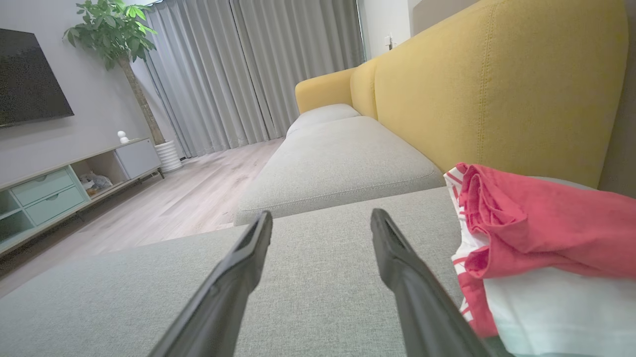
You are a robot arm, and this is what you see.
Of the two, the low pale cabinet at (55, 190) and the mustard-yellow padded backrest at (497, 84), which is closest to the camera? Pretty sure it's the mustard-yellow padded backrest.
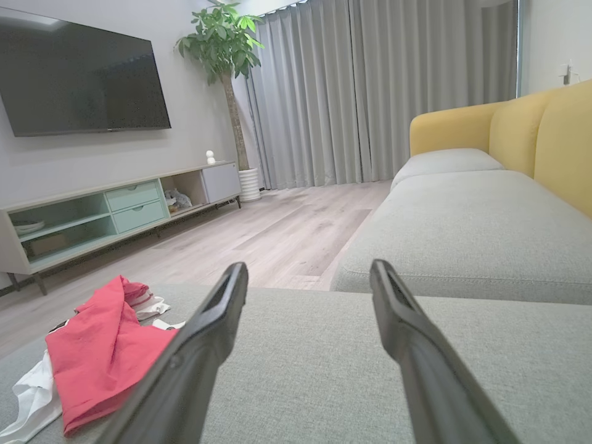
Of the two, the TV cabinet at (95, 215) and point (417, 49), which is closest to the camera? Pretty sure it's the TV cabinet at (95, 215).
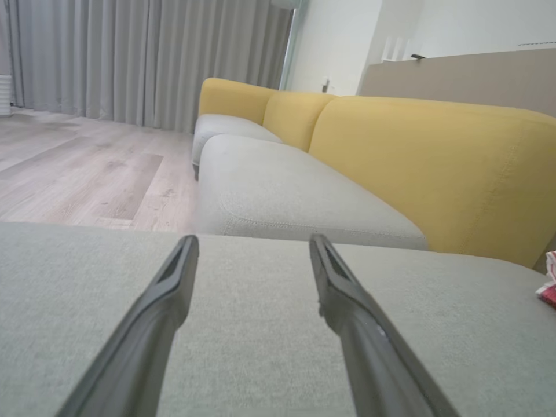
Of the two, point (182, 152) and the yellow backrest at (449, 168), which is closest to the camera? Pretty sure it's the yellow backrest at (449, 168).
